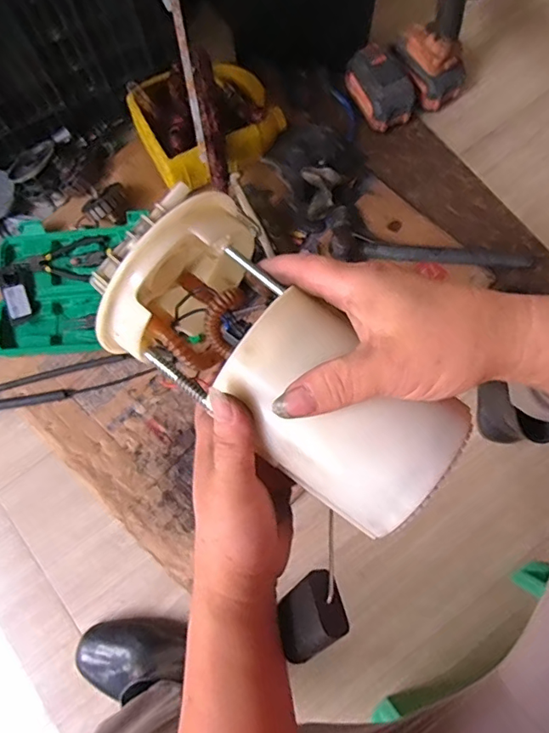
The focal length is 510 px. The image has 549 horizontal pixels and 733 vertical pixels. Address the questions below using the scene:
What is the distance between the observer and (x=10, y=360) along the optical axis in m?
0.836

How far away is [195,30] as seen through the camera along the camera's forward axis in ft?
3.310

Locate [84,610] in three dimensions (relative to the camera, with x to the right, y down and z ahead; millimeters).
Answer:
(-279, 358, 755)

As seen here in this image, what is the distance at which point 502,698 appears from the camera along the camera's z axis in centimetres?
35.7

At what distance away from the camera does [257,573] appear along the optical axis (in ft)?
0.944

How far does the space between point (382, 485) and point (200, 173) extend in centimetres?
69.3

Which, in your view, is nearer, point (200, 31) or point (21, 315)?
point (21, 315)

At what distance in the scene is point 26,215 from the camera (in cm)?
90.3

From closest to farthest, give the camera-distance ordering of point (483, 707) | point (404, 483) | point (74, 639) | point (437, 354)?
point (437, 354) < point (404, 483) < point (483, 707) < point (74, 639)

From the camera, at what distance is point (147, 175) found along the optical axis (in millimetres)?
909

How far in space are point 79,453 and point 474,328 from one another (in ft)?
2.319

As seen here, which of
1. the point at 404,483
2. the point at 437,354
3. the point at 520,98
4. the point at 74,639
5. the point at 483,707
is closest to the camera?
the point at 437,354

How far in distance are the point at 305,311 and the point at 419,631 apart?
0.629 m

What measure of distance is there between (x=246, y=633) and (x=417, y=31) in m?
0.948

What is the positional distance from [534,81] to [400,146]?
0.961ft

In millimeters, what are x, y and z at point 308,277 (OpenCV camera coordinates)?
(18, -48, 281)

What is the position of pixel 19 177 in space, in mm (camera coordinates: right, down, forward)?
(-434, -322, 875)

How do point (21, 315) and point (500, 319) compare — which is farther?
point (21, 315)

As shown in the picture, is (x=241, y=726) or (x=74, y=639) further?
(x=74, y=639)

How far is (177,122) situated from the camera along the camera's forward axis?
824 millimetres

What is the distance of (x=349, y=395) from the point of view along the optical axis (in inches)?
9.83

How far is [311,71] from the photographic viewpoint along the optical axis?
0.926 meters

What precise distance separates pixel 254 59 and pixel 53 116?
1.187 feet
